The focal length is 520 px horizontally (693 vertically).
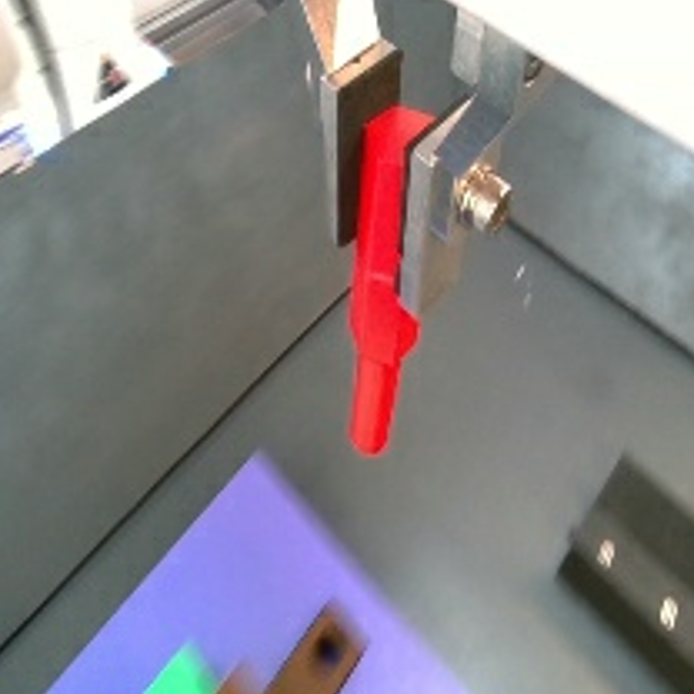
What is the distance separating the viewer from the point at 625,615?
0.36 meters

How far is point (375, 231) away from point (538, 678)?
326 mm

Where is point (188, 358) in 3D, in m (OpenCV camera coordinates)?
(-0.135, 0.008, 0.447)

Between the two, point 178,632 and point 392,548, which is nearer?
point 178,632

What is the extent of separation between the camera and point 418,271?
12.4 centimetres

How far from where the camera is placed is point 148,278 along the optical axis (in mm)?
429

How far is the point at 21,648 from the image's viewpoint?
0.38m

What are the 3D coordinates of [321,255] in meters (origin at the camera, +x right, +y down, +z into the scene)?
(-0.024, -0.068, 0.517)

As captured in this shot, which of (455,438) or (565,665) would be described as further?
(455,438)

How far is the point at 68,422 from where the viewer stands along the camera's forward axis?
39.9 cm

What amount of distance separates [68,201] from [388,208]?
0.34 meters

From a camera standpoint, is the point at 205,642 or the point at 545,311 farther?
the point at 545,311

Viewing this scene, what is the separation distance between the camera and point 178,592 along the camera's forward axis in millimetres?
343

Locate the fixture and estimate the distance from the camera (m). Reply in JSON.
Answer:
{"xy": [665, 578], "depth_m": 0.391}

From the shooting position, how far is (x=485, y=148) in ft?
0.35

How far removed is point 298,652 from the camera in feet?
1.03

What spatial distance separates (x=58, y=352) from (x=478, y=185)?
37.7 cm

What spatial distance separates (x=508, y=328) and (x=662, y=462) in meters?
0.16
